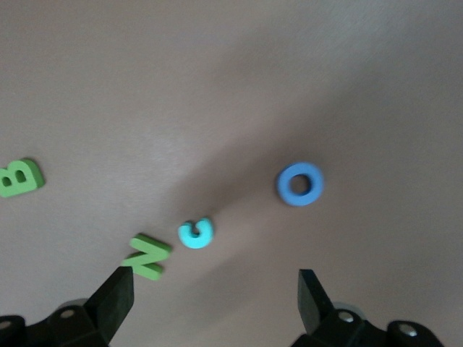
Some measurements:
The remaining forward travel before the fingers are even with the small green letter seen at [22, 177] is 6 centimeters.
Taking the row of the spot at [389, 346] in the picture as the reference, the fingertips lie above it.
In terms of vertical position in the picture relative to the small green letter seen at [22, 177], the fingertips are further down.
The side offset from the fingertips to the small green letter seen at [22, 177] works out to 15 centimeters to the left.
